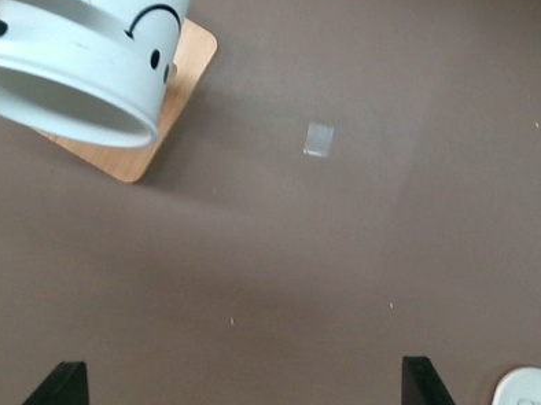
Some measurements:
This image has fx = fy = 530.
Question: If a level laser beam moves upward across the image from its bottom, which of the small pale scrap near (319, 143) or the cup near (72, 63) does it cross first?
1) the small pale scrap
2) the cup
Answer: 1)

Question: Discarding the one that sits lower in the picture, which of the cup near (72, 63) or the small pale scrap near (319, 143) is kept?
1) the cup
2) the small pale scrap
Answer: 1)

Question: When the cup near (72, 63) is pulled away from the small pale scrap near (319, 143), which side of the cup near (72, 63) goes last, right or left?
1) right
2) left
Answer: 1)

Question: If the small pale scrap near (319, 143) gets picked up only if it is not closer to the camera than the cup near (72, 63), does the small pale scrap near (319, 143) get picked up?
1) yes
2) no
Answer: 1)

Question: Suppose a depth sensor read the cup near (72, 63) as exactly as far away as the small pale scrap near (319, 143), and the reading for the small pale scrap near (319, 143) was accurate. Was the reading for the cup near (72, 63) too high or too low?
1) too low
2) too high
Answer: 2)

Question: Should the gripper head left in the camera's view if it wants to get sideways closer to the cup near (72, 63)?
1) yes
2) no
Answer: 1)

